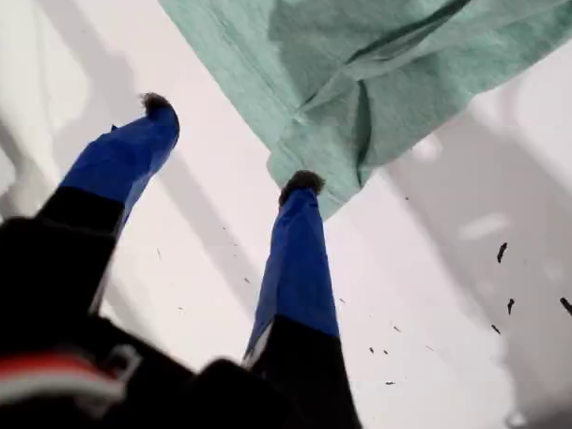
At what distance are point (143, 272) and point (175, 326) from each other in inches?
2.11

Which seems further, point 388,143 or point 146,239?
point 146,239

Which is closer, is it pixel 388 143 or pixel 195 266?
pixel 388 143

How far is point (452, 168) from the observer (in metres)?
0.21

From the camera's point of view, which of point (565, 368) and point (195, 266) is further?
point (195, 266)

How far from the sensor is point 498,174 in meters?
0.21

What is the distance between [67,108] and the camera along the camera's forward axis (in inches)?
12.61

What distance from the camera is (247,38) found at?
8.96 inches

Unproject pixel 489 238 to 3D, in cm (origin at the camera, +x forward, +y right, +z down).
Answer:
(22.2, 9.7, 1.2)

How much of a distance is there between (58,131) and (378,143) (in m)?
0.24

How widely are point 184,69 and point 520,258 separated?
199 millimetres

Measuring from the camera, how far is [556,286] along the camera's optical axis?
21.8 centimetres

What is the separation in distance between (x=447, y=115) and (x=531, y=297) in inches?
3.92

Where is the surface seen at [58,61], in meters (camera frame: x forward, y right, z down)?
(0.302, -0.148, -0.100)

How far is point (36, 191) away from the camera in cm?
38.9

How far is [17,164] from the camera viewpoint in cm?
38.4

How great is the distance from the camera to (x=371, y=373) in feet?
0.99

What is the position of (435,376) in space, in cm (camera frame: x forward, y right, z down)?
(27.8, 8.9, 9.7)

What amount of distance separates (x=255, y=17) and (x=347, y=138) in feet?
0.24

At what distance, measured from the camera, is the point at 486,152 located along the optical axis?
8.05 inches
